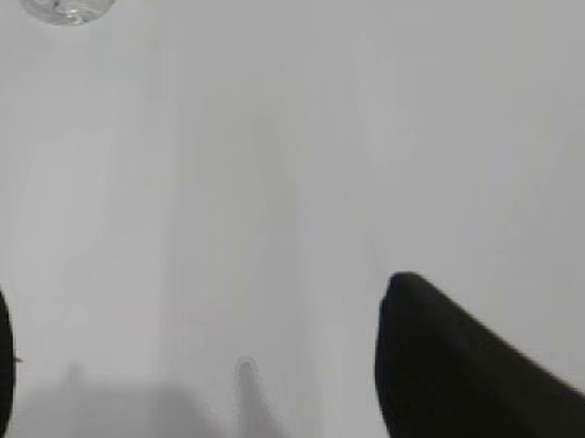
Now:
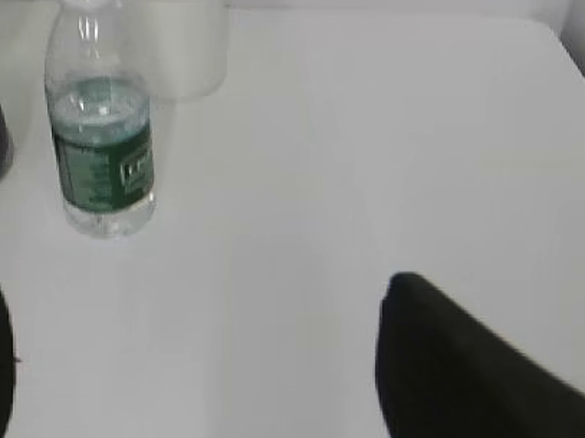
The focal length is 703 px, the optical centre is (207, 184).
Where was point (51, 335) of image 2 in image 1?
[7, 118]
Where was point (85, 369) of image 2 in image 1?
[44, 151]
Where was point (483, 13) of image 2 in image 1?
out of view
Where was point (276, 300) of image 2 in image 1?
[243, 90]
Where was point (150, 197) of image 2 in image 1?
out of view
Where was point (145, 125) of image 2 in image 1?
out of view
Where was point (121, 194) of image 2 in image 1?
out of view
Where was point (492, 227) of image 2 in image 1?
[470, 22]
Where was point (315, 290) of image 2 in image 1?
[284, 81]
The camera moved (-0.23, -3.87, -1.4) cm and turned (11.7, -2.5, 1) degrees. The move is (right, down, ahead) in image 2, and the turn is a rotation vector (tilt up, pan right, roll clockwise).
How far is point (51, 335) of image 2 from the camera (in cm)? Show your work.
In image 1: (7, 118)
Lens distortion: small
Without the rotation = (7, 118) rotated by (-11.7, 2.5, -1) degrees = (40, 265)
Shift in y = 265 - 335 = -70 px
Pixels from centre = 265 - 184 = 81 px
Depth = (focal length * move down - pixels from centre * move ahead) / shift = (703 * (-3.87) - 81 * (-1.4)) / (-70) = (-2720.61 - (-113.4)) / (-70) = -2607.21 / (-70) = 37.2 cm
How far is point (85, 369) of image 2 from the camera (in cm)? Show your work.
In image 1: (44, 151)
Lens distortion: small
Without the rotation = (44, 151) rotated by (-11.7, 2.5, -1) degrees = (75, 298)
Shift in y = 298 - 369 = -71 px
Pixels from centre = 298 - 184 = 114 px
Depth = (focal length * move down - pixels from centre * move ahead) / shift = (703 * (-3.87) - 114 * (-1.4)) / (-71) = (-2720.61 - (-159.6)) / (-71) = -2561.01 / (-71) = 36.1 cm
